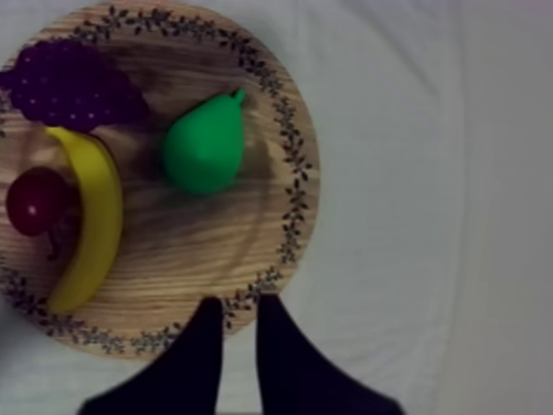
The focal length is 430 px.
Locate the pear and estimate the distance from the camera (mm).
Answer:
(203, 149), 323 mm

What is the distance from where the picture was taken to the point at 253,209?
0.386 metres

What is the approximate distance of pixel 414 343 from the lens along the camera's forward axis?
49.7 centimetres

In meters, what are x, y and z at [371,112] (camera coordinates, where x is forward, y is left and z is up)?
(0.428, -0.098, 0.098)

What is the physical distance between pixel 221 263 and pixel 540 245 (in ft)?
1.091

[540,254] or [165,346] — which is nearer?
[165,346]

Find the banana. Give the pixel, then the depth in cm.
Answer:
(89,226), 30.9 cm

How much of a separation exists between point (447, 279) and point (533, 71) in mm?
270

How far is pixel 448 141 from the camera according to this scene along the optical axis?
0.472 metres

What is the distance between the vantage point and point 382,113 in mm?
433

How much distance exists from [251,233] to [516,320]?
0.318 metres

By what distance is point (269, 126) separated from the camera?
38.1 cm

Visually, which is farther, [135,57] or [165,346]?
[165,346]

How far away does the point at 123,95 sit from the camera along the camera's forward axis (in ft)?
1.006

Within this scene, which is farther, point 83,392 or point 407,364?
point 407,364

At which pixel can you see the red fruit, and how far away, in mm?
[38,201], 281 mm

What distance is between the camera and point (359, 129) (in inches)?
16.74

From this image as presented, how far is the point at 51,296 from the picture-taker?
0.311 m

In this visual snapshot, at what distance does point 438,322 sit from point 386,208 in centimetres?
18.2

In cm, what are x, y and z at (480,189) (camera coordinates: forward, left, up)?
(46.8, -24.2, 2.2)
